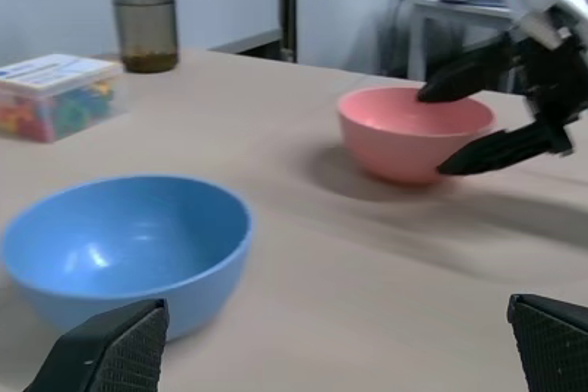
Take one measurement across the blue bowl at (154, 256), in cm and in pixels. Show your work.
Real size ≈ 13.5 cm
Endpoints: (0, 242), (245, 265)
Apparent size = √((245 - 0)² + (265 - 242)²) = 246 px
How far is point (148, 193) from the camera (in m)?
0.38
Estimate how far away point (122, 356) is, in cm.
8.0
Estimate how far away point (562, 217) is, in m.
0.43
